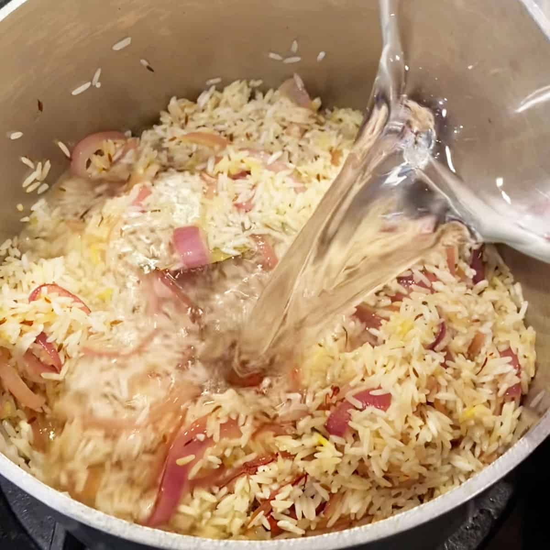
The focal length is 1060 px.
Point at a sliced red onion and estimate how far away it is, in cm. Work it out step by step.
Position in the image: (181, 473)
Edges: (147, 525), (228, 420)
Apparent span = sqrt((228 - 147)^2 + (525 - 420)^2) = 133 px
True span: about 4.2 cm
Distance = focal length * true span / apparent span = 1060 * 4.2 / 133 = 33.5 cm
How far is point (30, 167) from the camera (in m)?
0.400
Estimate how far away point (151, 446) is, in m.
0.343
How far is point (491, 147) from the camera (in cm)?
33.9
